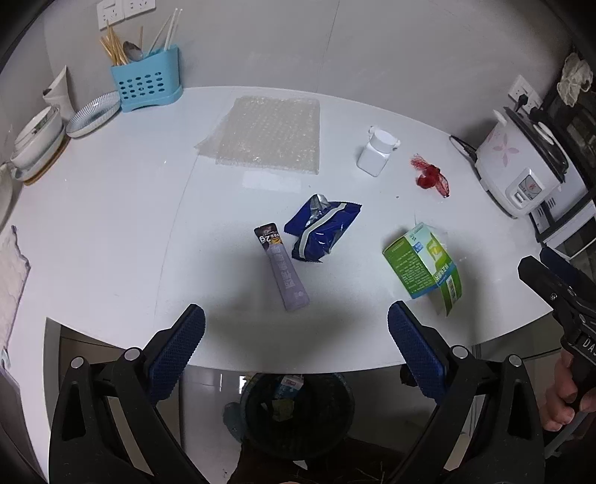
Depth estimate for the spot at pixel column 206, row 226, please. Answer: ~26.4 cm
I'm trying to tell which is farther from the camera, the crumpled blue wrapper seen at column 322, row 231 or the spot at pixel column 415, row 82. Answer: the spot at pixel column 415, row 82
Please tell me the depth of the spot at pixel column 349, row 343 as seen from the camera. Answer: ~22.7 cm
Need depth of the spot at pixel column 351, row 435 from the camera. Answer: ~80.3 cm
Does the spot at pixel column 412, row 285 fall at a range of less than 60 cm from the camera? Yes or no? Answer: yes
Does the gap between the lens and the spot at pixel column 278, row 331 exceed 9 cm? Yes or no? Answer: yes
